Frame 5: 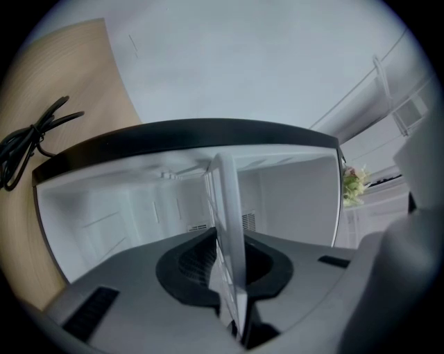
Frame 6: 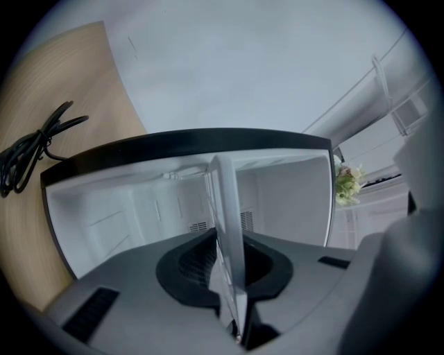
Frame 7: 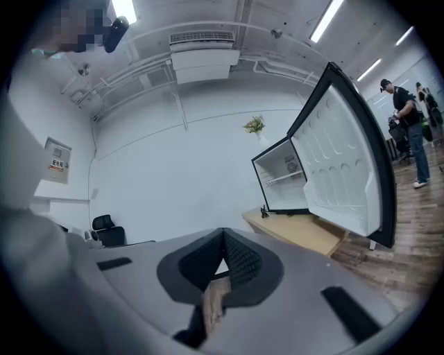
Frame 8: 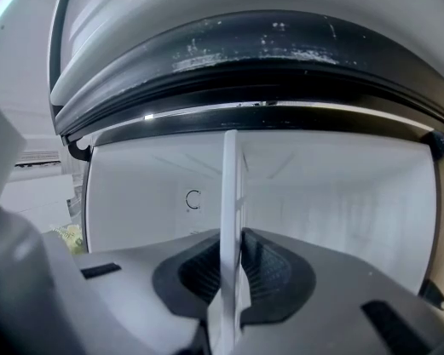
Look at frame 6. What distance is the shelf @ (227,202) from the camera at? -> Around 5.9 cm.
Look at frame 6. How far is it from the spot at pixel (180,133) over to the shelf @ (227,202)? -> It comes to 5.6 cm.
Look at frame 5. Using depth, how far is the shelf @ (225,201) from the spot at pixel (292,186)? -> Roughly 20.2 cm.
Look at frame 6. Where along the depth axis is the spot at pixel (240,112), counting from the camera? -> Roughly 58.9 cm.
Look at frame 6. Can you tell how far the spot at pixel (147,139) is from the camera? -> The depth is 6.1 cm.
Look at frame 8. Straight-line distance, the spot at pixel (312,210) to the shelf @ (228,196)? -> approx 23.4 cm
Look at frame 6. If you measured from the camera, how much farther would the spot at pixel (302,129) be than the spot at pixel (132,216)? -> Roughly 66.0 cm.
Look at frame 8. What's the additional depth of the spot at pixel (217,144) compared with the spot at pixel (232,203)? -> About 2.1 cm.
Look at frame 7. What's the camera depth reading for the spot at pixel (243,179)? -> Around 131.7 cm.
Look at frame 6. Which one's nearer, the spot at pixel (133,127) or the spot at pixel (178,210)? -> It's the spot at pixel (178,210).
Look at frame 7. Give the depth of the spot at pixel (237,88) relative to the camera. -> Depth: 158.2 cm.
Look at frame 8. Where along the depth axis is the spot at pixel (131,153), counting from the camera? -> That's 13.0 cm.
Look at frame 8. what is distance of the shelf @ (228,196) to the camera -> The shelf @ (228,196) sits about 8.8 cm away.
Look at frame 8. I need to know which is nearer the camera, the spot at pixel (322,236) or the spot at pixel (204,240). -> The spot at pixel (204,240) is in front.
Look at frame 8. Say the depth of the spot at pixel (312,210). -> The camera is 22.5 cm from the spot at pixel (312,210).
